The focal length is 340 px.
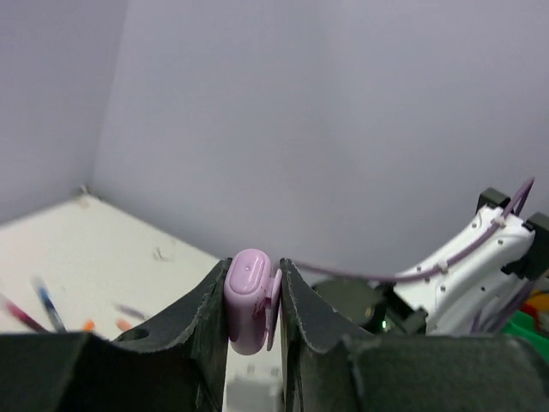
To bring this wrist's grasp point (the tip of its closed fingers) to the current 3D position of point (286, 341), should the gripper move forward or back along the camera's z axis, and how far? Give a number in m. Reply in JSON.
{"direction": "back", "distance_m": 0.053}

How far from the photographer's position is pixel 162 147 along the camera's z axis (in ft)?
2.66

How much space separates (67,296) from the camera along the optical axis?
0.54m

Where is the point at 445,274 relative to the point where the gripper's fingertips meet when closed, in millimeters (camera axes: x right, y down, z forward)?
(199, 51, 234)

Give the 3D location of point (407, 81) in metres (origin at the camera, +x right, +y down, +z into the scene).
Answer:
(0.253, -0.252, 0.661)

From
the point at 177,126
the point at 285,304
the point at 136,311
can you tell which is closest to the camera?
the point at 285,304

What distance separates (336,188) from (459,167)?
256 mm

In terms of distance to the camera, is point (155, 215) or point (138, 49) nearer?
point (138, 49)

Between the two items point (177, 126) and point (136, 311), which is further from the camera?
point (177, 126)

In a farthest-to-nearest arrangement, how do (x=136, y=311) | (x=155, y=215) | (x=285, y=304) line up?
(x=155, y=215)
(x=136, y=311)
(x=285, y=304)

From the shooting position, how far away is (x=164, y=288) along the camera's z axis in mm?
648

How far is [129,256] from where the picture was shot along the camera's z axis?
2.263 feet

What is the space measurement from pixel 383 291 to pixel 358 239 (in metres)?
0.41

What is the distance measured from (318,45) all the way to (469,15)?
0.28 m

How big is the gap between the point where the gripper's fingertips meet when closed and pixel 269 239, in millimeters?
679

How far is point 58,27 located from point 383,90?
610 millimetres

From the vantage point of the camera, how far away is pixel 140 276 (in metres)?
0.65

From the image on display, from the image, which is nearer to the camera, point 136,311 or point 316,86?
point 136,311

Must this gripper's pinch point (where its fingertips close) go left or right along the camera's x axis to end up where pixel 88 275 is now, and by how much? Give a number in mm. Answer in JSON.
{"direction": "left", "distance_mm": 337}

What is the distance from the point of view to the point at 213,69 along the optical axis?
731 millimetres

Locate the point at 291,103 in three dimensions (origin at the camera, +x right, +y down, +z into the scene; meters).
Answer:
(0.025, -0.226, 0.720)

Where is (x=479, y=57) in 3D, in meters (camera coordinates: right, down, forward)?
(0.375, -0.284, 0.619)

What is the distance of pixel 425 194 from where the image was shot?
2.365 ft

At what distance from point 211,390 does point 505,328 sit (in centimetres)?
87.6

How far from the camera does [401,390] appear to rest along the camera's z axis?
0.102ft

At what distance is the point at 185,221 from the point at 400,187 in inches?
20.66

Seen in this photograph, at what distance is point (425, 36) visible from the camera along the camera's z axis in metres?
0.63
